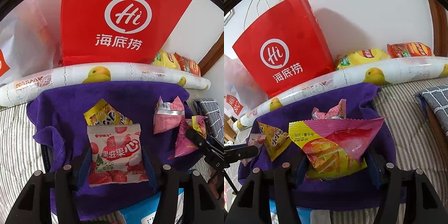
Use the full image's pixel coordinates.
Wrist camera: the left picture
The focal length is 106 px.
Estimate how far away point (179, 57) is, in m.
0.337
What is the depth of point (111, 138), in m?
0.114
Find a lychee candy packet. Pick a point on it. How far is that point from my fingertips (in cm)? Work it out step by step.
Where the fingertips would meet: at (116, 147), depth: about 13.1 cm
Lychee candy packet: at (116, 155), depth: about 10.8 cm
Forward = object depth - fingertip depth = 10.8 - 13.1 = -2.3 cm
Right of the fingertips: about 0.0 cm
Down from the fingertips: about 0.3 cm
Straight-line distance = sqrt(forward^2 + right^2 + down^2) = sqrt((-2.3)^2 + 0.0^2 + 0.3^2) = 2.3 cm
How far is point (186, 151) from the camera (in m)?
0.153
